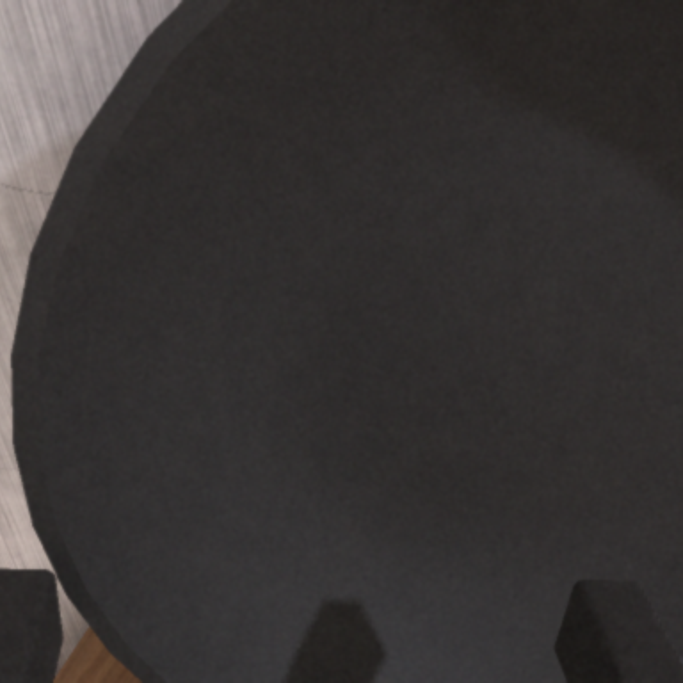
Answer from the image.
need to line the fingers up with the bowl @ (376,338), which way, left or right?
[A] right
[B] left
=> A
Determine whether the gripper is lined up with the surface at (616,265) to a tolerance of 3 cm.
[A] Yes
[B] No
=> B
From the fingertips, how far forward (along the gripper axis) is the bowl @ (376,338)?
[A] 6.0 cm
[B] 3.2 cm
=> B
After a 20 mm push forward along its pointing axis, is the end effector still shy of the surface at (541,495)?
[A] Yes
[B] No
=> A
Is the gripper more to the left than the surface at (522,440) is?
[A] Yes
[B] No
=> A
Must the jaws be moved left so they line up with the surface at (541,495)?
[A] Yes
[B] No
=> B
